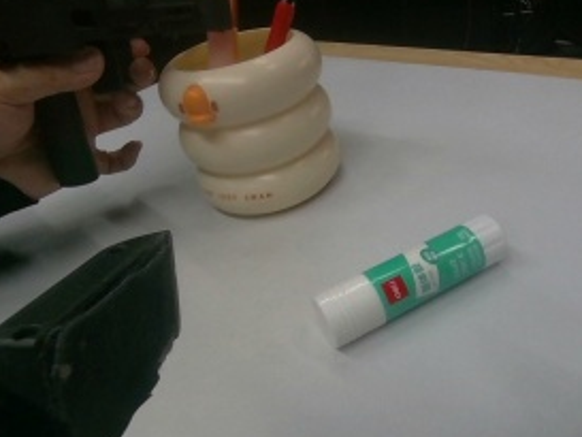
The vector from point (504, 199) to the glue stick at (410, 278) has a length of 102 millimetres.
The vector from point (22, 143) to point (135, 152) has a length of 77 millimetres.
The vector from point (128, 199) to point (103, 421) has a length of 339 millimetres.
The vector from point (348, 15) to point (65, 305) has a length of 1682 millimetres.
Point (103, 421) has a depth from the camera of 68 millimetres.
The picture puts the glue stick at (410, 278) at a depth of 204 millimetres.
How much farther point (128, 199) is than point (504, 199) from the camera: 124 millimetres.
